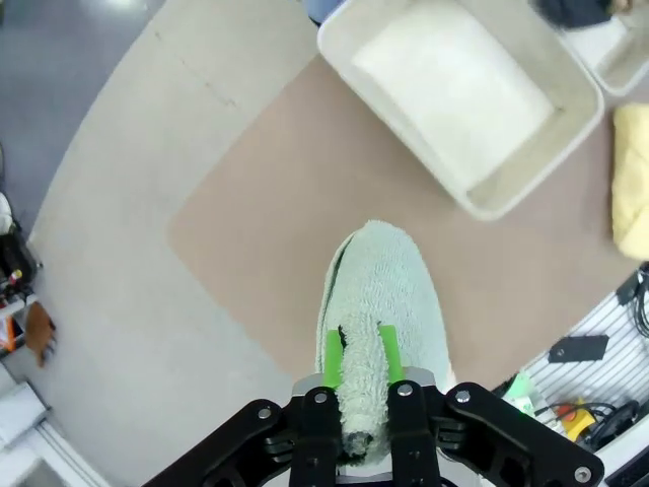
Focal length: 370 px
Please report the distance between the lens and the point at (507, 123). -> 17.9 inches
Find the depth of the sage-green towel at (383, 303). -> 6.6 inches
is the point at (79, 112) closer than 30 inches to the camera
(Y/N) -> N
Estimate how far the point at (352, 60) lies from the sage-green towel at (383, 303) in the physical scene. -> 16.6 inches
Could you tell me how far apart the point at (79, 112) and the point at (552, 391) really are? -> 90.2 inches
Depth to the point at (552, 391), please. -> 27.1 inches
Let me know the depth of the point at (327, 101). -> 19.8 inches
